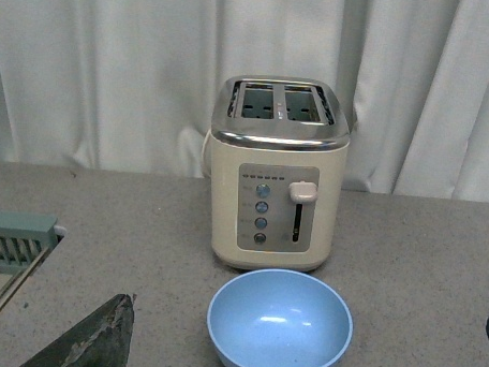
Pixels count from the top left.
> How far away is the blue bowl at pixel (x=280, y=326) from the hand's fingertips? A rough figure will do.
37 cm
